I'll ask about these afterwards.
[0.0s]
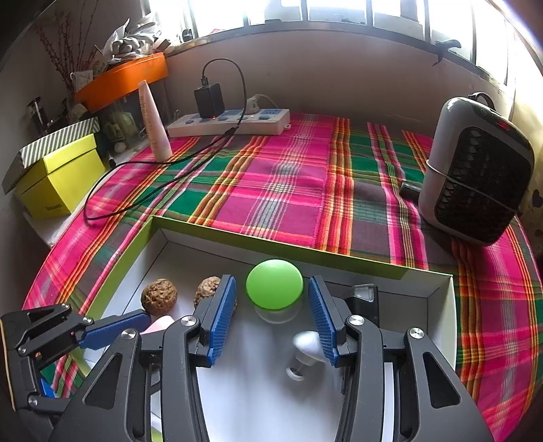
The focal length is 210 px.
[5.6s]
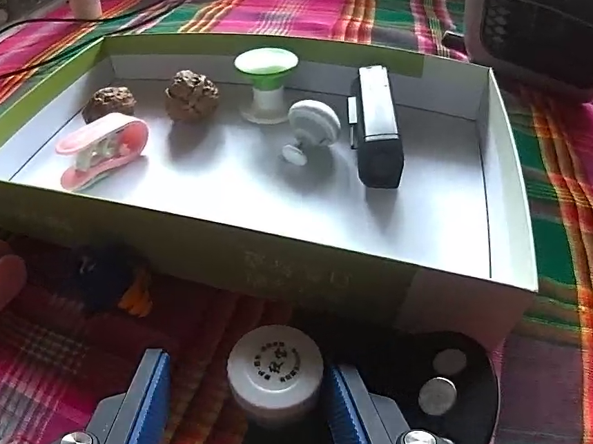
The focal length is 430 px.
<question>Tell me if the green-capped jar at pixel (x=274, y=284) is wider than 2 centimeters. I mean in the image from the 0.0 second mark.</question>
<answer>yes</answer>
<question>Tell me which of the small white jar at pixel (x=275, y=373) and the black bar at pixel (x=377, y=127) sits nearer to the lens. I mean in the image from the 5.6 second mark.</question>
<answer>The small white jar is closest.</answer>
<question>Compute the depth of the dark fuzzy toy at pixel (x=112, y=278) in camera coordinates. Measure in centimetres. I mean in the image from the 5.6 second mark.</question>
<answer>Looks like 13.9 centimeters.</answer>
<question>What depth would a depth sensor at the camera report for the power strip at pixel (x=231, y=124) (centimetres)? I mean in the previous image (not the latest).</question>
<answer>The power strip at pixel (x=231, y=124) sits about 32.7 centimeters away.</answer>
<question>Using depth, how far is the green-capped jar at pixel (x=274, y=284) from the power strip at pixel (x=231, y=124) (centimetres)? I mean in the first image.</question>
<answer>Best guess: 30.7 centimeters.</answer>
